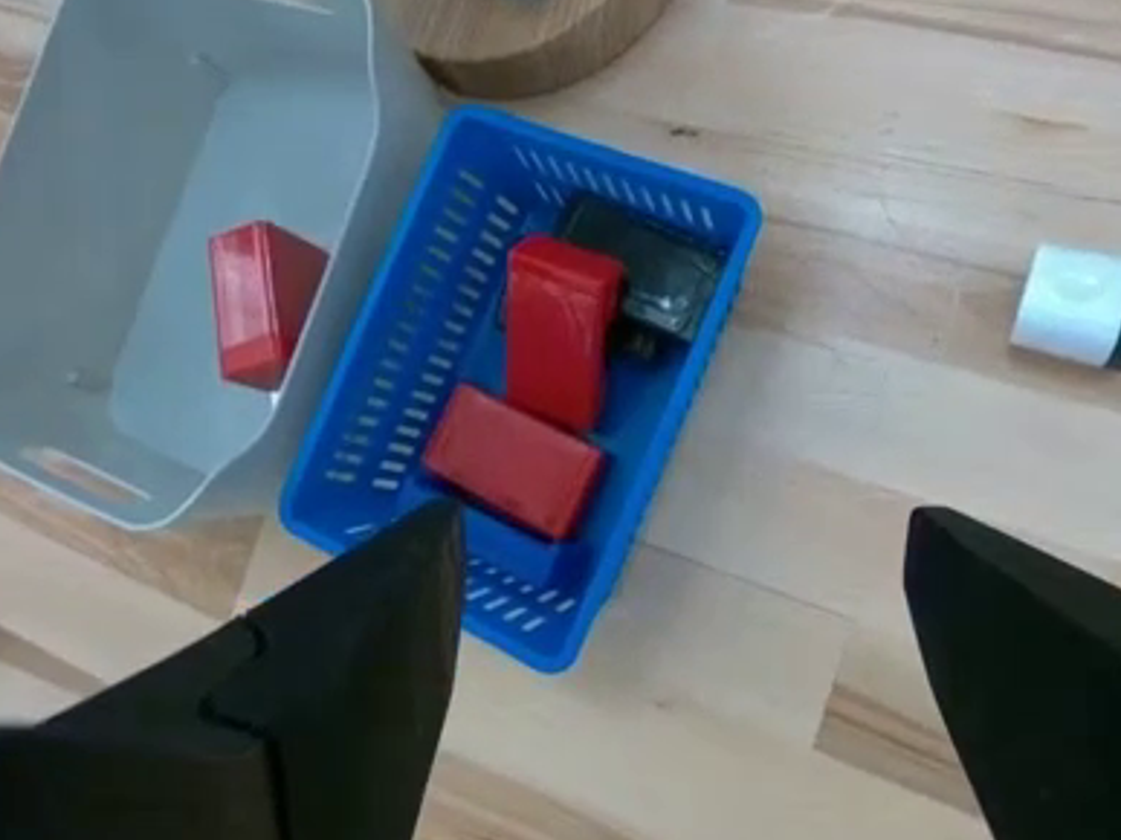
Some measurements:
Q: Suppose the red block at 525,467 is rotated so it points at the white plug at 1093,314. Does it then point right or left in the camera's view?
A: Right
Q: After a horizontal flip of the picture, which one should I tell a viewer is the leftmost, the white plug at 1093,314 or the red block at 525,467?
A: The white plug
